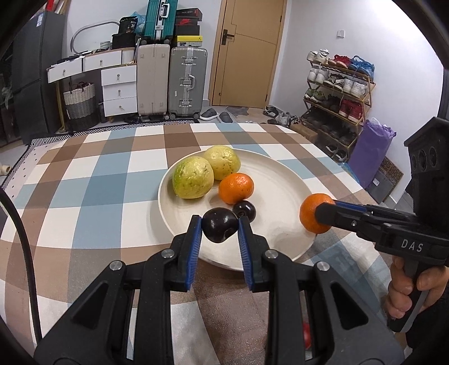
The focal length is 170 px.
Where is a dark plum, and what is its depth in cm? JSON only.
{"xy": [245, 210], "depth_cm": 17.7}
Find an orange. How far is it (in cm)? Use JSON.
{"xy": [311, 213], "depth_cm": 14.4}
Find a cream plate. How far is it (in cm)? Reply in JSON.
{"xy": [283, 180], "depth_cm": 25.4}
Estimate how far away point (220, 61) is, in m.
1.81
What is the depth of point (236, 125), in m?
0.44
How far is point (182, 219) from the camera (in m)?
0.18
